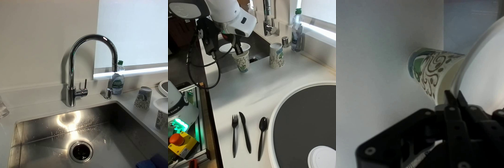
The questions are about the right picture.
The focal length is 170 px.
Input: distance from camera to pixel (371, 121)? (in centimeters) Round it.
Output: 31 centimeters
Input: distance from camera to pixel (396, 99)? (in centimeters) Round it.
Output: 31 centimeters
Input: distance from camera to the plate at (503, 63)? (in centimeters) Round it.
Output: 18 centimeters
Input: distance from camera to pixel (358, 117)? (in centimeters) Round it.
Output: 29 centimeters
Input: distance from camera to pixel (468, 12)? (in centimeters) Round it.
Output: 31 centimeters
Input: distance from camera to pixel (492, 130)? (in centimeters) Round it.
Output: 10 centimeters
